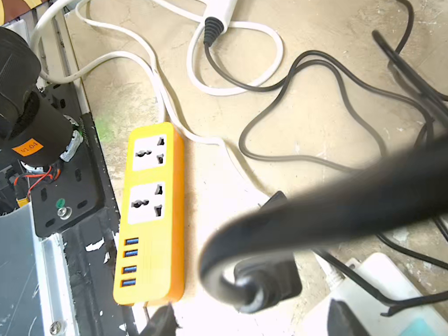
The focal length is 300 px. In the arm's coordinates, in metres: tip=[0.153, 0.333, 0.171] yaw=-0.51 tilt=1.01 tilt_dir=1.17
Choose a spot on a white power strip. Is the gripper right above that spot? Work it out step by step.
White power strip: at (413, 329)
Where the gripper would land: (286, 332)
Error right in the picture ≈ 0.087 m
Error up in the picture ≈ 0.003 m
Picture right, in the arm's axes = (cos(yaw), sin(yaw)) = (cos(-0.51), sin(-0.51)) = (0.873, -0.488)
Picture up, in the arm's axes = (-sin(yaw), cos(yaw)) = (0.488, 0.873)
Move = error right × picture right + error up × picture up = 0.087 × (0.873, -0.488) + 0.003 × (0.488, 0.873) = (0.077, -0.040) m
Target = tip + move = (0.153, 0.333) + (0.077, -0.040) = (0.230, 0.293) m
Distance to move = √(0.077² + (-0.040)²) = 0.087 m
Lined up (within 0.02 m)? 0.087 ≥ 0.02, so no
